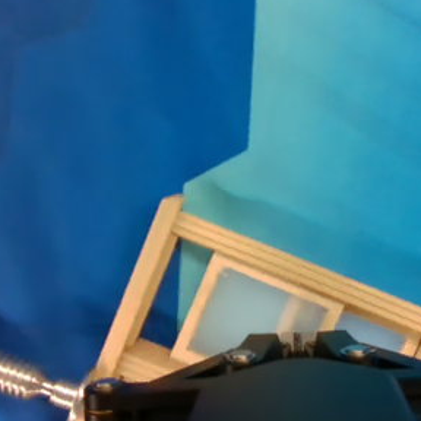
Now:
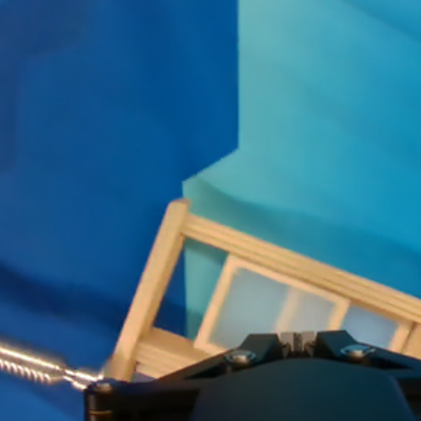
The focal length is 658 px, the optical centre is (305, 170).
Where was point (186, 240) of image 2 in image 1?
[179, 240]
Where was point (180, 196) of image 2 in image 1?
[176, 194]
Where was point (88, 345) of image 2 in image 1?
[67, 358]
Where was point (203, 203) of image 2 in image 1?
[203, 204]
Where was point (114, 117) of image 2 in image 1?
[108, 109]
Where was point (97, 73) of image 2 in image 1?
[91, 61]
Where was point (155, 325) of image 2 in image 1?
[143, 335]
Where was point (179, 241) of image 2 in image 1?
[171, 242]
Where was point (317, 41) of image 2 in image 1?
[328, 35]
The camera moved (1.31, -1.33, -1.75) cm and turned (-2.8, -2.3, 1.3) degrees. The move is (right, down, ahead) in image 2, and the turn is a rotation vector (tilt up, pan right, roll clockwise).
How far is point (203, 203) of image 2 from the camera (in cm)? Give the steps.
Same point in image 1: (203, 204)
Lens distortion: small
Without the rotation = (203, 204) rotated by (2.8, 2.3, -1.3) degrees = (230, 174)
Shift in y = 174 - 203 = -29 px
Pixels from centre = 174 - 170 = 4 px
Depth = (focal length × move down - pixels from centre × move ahead) / shift = (658 × (-1.33) - 4 × (-1.75)) / (-29) = (-875.14 - (-7)) / (-29) = -868.14 / (-29) = 29.9 cm
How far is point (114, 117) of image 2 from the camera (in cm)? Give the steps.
Same point in image 1: (108, 109)
Lens distortion: small
Without the rotation = (108, 109) rotated by (2.8, 2.3, -1.3) degrees = (134, 81)
Shift in y = 81 - 117 = -36 px
Pixels from centre = 81 - 170 = -89 px
Depth = (focal length × move down - pixels from centre × move ahead) / shift = (658 × (-1.33) - (-89) × (-1.75)) / (-36) = (-875.14 - 155.75) / (-36) = -1030.89 / (-36) = 28.6 cm
